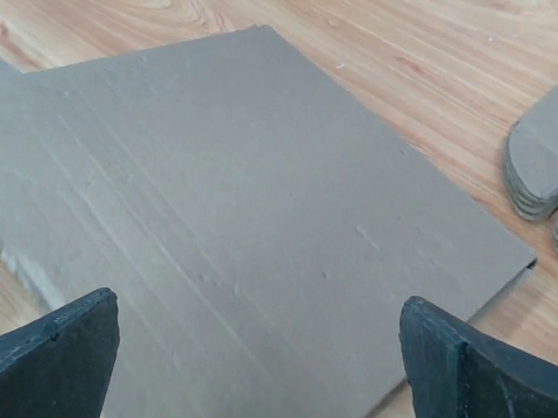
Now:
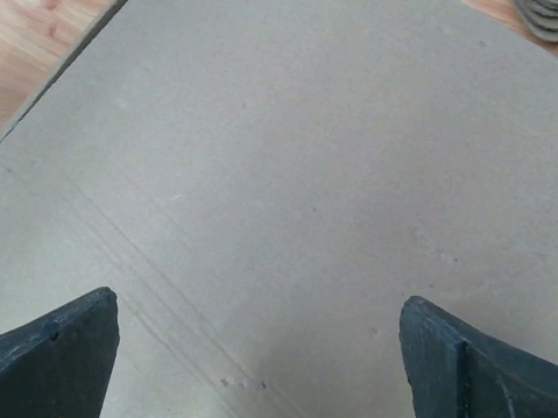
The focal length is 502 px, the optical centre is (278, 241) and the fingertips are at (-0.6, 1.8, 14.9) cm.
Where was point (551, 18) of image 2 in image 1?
[529, 206]
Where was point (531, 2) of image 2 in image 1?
[517, 194]
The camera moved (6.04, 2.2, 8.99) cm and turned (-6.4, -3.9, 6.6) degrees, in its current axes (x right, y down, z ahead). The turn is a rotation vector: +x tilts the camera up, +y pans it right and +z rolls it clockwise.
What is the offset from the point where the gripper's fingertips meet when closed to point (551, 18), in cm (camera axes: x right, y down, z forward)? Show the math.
Match in image 1: (529, 206)
Lens distortion: small
Without the rotation = (529, 206) rotated by (6.4, 3.9, -6.6) degrees = (569, 114)
Parallax in y = 114 − 18 = 96 px
Pixels from centre = 114 − 241 = -127 px
Depth = (focal length × move down − pixels from centre × move ahead) / parallax = (502 × 2.2 − (-127) × 8.99) / 96 = (1104.4 − (-1141.73)) / 96 = 2246.13 / 96 = 23.4 cm
Right of the camera ≈ 13.0 cm
Down from the camera ≈ -10.5 cm
From the fingertips = (right, down, depth) − fingertips = (13.0, -10.5, 23.4) − (-0.6, 1.8, 14.9) = (13.6, -12.3, 8.5) cm
Between the fingers? no
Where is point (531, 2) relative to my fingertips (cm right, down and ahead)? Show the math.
Match in image 1: (517, 194)
Lens distortion: small
Without the rotation = (517, 194) rotated by (6.4, 3.9, -6.6) degrees = (555, 103)
Parallax in y = 103 − 2 = 101 px
Pixels from centre = 103 − 241 = -138 px
Depth = (focal length × move down − pixels from centre × move ahead) / parallax = (502 × 2.2 − (-138) × 8.99) / 101 = (1104.4 − (-1240.62)) / 101 = 2345.02 / 101 = 23.2 cm
Right of the camera ≈ 11.9 cm
Down from the camera ≈ -11.2 cm
From the fingertips = (right, down, depth) − fingertips = (11.9, -11.2, 23.2) − (-0.6, 1.8, 14.9) = (12.5, -13.0, 8.3) cm
Between the fingers? no
